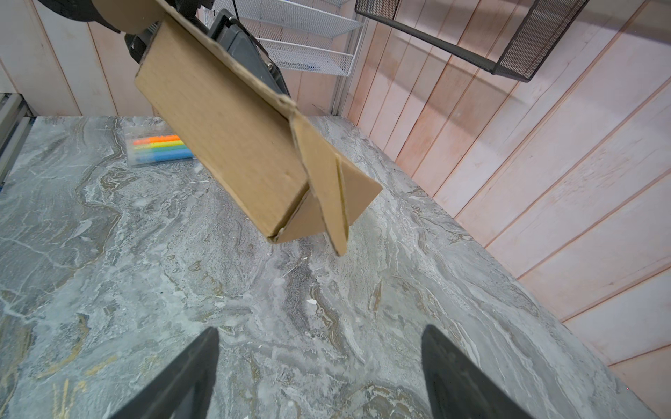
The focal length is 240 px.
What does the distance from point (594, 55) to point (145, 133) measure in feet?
2.41

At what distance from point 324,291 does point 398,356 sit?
11.4 centimetres

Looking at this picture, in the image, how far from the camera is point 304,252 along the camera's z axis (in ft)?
1.17

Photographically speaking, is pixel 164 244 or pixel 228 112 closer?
pixel 228 112

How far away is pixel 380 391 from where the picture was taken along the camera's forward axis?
9.99 inches

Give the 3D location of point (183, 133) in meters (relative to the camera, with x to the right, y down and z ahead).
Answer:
(-0.080, -0.039, 0.139)

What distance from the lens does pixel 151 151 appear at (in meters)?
0.41

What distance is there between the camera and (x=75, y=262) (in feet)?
0.89

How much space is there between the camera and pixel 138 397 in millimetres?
63

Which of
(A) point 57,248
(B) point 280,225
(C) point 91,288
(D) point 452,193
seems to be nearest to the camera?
(B) point 280,225

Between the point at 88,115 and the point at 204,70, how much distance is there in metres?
0.60

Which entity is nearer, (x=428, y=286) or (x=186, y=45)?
(x=186, y=45)

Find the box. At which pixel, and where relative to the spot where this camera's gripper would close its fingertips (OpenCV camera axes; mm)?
(224,145), offset (-50, -81, 33)

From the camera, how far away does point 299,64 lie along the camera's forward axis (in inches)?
21.85

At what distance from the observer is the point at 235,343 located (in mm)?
253

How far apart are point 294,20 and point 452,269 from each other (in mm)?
604

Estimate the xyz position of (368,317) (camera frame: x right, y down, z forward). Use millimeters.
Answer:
(66, 139, 309)

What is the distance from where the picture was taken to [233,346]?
0.25 metres
